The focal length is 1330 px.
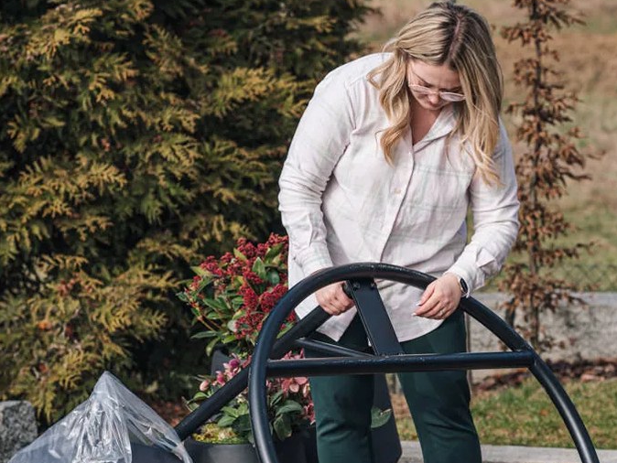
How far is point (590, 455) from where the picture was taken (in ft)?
11.5

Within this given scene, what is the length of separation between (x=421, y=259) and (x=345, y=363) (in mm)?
606

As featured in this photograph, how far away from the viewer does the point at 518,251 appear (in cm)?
677

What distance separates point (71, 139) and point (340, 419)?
2.42 m

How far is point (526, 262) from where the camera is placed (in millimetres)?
10497

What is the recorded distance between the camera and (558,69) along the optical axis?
15632mm

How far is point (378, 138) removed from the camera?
372cm

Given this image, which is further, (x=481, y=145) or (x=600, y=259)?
(x=600, y=259)

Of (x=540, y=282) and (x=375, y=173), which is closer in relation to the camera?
(x=375, y=173)

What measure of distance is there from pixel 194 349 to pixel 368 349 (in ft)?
7.94

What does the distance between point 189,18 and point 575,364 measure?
8.83ft

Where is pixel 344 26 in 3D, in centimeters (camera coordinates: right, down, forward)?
(17, -98, 638)

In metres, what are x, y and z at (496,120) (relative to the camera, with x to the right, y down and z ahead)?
(0.52, -0.31, 3.67)

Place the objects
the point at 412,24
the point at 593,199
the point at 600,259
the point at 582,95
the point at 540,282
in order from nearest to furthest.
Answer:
the point at 412,24
the point at 540,282
the point at 600,259
the point at 593,199
the point at 582,95

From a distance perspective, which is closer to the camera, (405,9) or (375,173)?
(375,173)

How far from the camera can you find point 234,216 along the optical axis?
19.5ft

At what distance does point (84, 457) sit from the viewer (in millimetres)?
3949

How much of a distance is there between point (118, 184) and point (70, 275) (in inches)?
18.0

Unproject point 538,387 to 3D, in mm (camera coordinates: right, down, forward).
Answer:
(1155, 784, 6632)

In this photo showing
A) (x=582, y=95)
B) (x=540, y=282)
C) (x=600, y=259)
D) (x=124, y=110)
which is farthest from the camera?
(x=582, y=95)

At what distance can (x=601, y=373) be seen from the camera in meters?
6.73

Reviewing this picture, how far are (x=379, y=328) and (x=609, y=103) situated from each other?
11980mm

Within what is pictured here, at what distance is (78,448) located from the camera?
3.99 m
